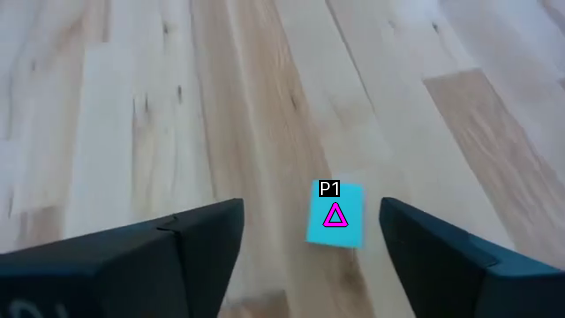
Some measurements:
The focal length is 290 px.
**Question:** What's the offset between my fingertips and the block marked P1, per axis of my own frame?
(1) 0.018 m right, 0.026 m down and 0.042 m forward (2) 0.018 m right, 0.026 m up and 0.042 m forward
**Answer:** 1

